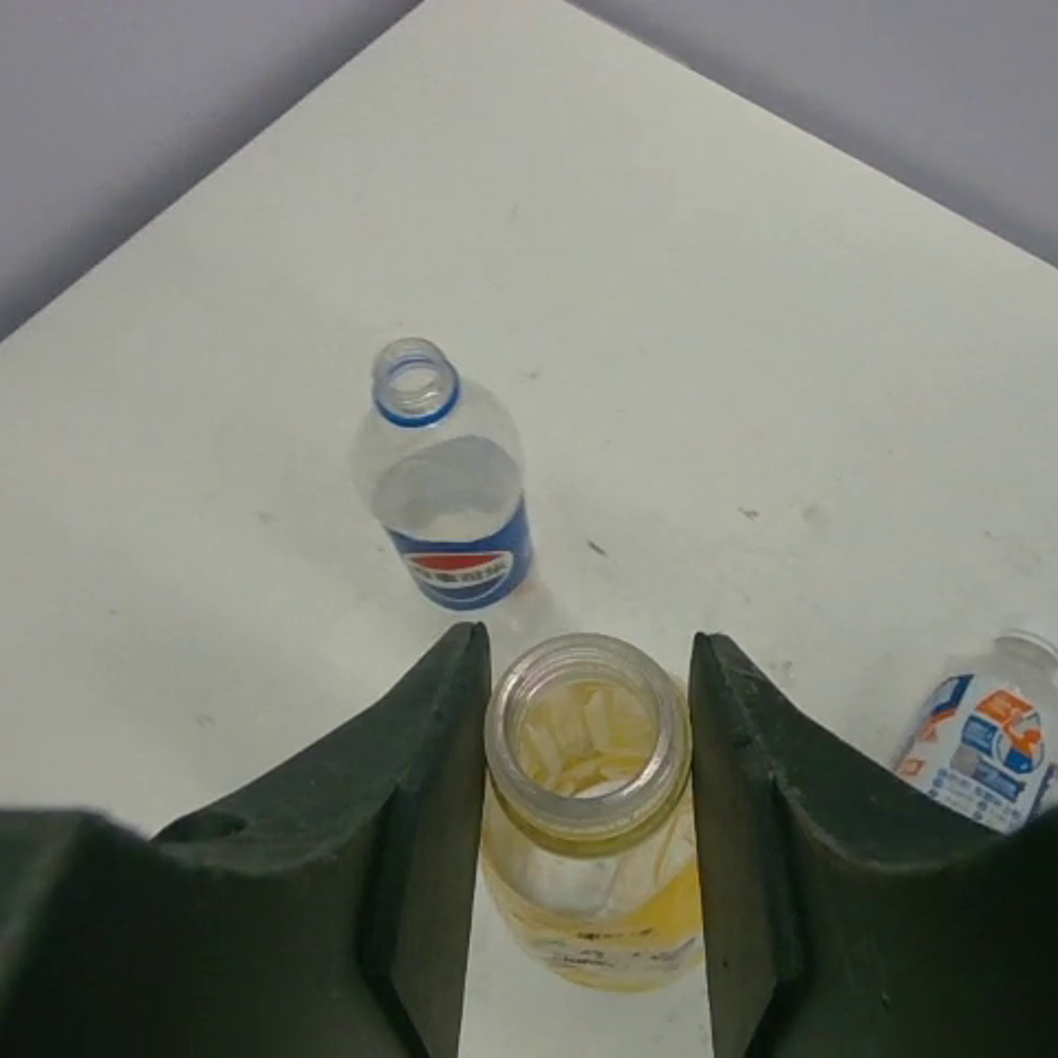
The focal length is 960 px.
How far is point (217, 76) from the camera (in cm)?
63.9
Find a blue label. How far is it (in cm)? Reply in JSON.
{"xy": [468, 574], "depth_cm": 43.0}
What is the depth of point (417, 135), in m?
0.687
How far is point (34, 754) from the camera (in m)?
0.502
